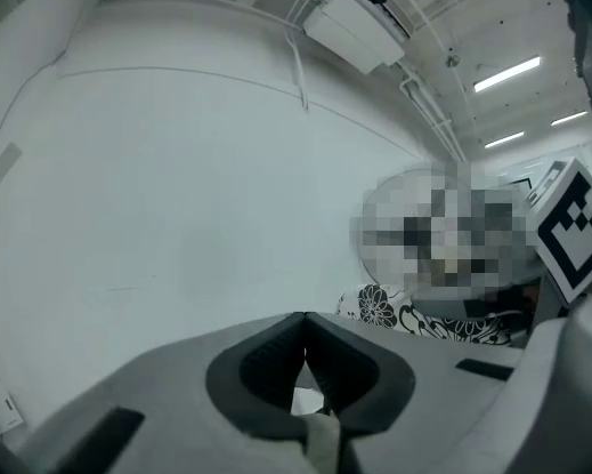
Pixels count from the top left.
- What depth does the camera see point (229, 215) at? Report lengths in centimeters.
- 71.1 centimeters from the camera.
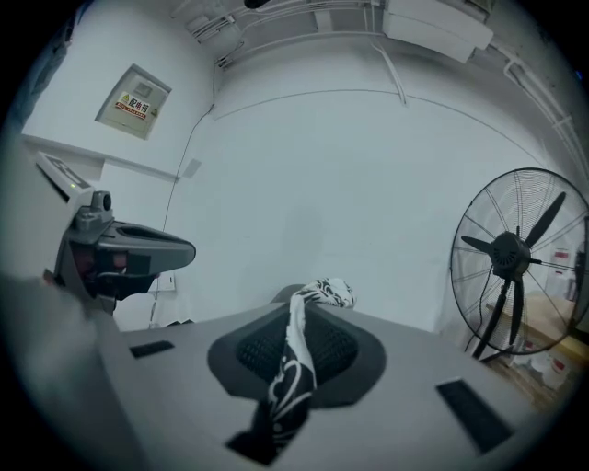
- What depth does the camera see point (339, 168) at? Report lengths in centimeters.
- 71.9 centimeters from the camera.
